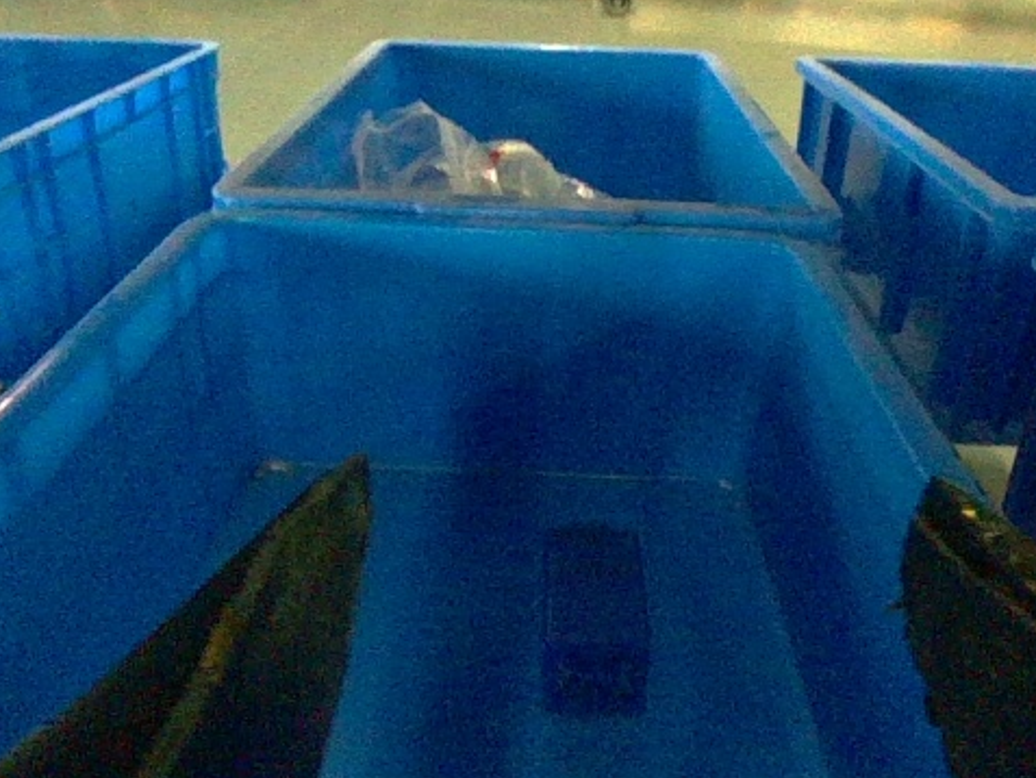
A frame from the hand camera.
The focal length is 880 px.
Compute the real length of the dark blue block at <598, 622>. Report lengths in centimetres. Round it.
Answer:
approximately 8 cm
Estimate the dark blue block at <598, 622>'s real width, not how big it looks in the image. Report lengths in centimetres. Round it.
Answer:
approximately 4 cm
